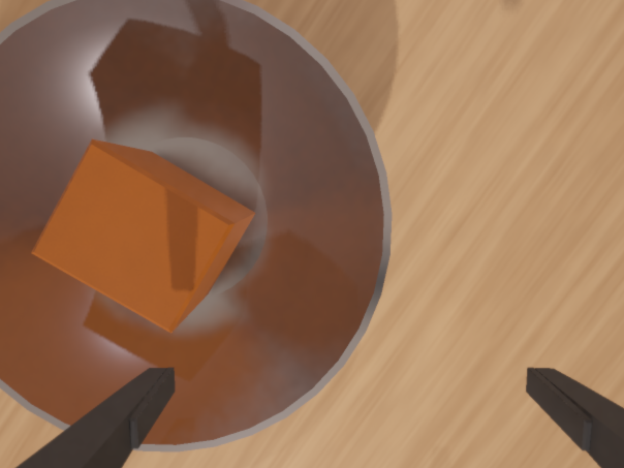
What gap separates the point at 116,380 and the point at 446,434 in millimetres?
161

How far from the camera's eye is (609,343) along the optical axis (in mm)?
219

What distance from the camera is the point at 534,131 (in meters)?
0.207

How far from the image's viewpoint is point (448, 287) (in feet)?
0.707

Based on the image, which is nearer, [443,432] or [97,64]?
[97,64]

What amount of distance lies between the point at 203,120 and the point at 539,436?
227mm

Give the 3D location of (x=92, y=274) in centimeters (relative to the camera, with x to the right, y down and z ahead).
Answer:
(-7.5, 1.4, 15.1)

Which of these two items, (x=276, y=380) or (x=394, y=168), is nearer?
(x=276, y=380)

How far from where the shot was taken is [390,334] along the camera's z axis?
218mm

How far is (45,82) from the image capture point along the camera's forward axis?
0.580 ft

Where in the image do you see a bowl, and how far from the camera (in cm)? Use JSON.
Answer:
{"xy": [220, 129], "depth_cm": 20.2}

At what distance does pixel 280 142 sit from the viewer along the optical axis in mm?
197

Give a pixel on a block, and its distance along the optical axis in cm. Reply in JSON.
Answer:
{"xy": [142, 231], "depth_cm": 14.9}

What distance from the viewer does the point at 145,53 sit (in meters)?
0.180

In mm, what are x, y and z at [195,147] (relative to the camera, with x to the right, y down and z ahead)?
(-54, -40, 204)

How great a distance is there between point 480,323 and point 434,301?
1.01 inches

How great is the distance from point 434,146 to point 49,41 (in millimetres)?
167

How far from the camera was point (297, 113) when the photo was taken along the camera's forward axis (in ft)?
0.604
